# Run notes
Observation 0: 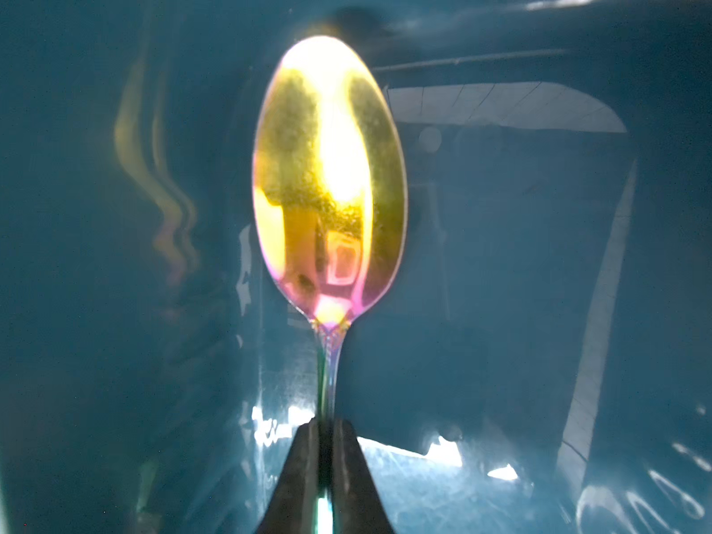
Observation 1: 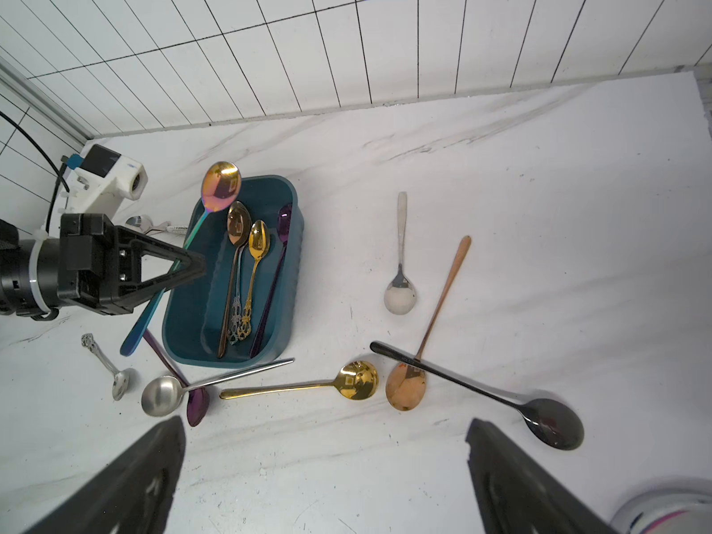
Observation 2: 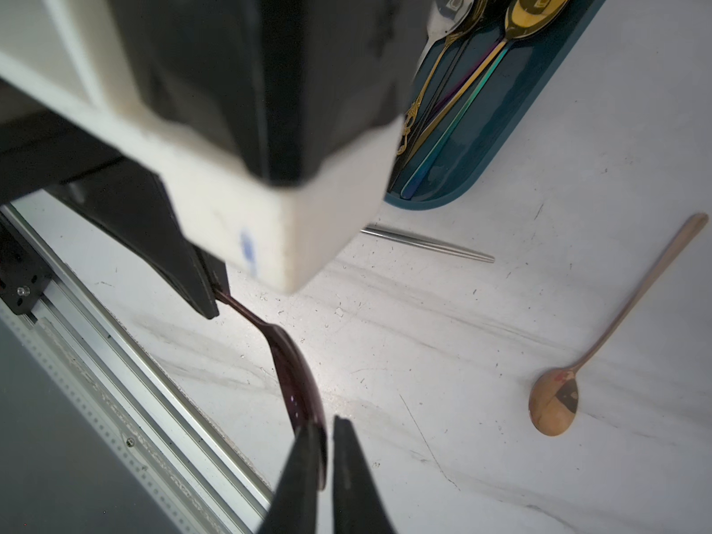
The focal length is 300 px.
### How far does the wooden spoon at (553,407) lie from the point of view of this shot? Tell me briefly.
Roughly 268 mm from the viewpoint.

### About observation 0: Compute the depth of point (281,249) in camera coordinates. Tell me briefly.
Roughly 73 mm.

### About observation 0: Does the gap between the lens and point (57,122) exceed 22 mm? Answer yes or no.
yes

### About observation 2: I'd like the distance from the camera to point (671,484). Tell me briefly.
Depth: 284 mm.

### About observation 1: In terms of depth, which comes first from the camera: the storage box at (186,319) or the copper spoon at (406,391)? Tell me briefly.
The copper spoon sits closer.

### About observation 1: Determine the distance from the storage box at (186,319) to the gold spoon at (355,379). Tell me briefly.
Best guess: 239 mm.

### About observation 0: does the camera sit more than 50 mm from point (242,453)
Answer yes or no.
yes

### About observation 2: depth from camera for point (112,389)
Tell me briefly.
Roughly 324 mm.

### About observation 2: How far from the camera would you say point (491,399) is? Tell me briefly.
Looks like 293 mm.

